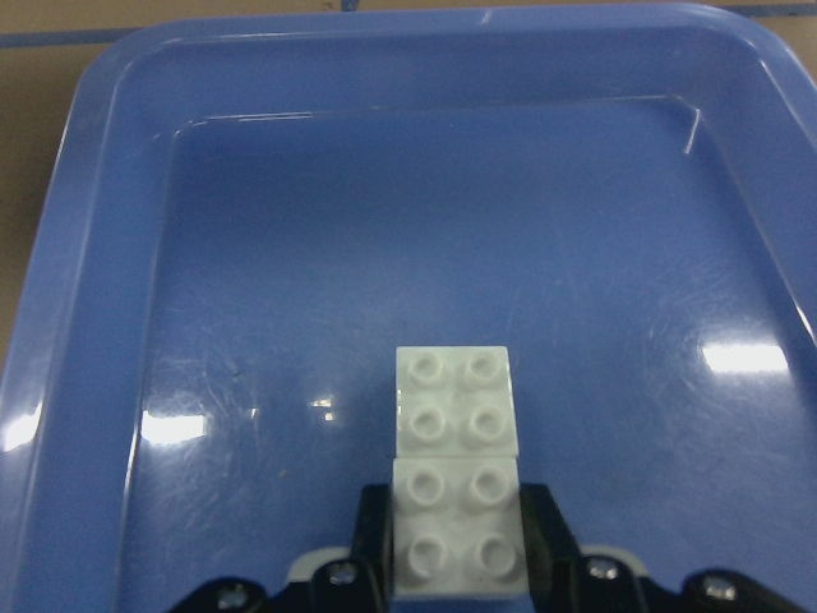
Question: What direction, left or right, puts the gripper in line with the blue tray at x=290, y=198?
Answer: left

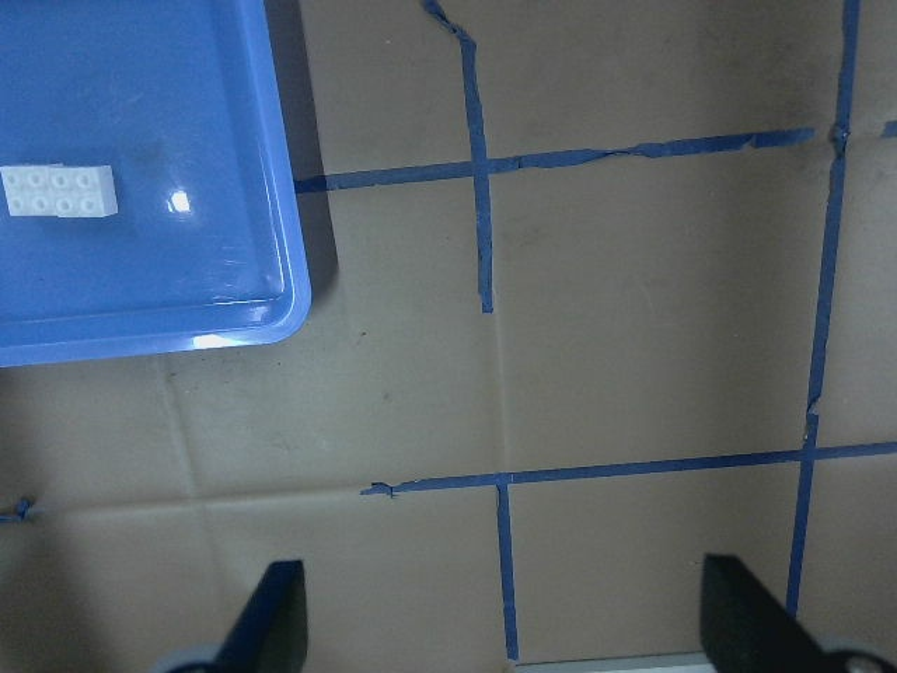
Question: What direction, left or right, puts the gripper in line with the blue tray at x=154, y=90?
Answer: left

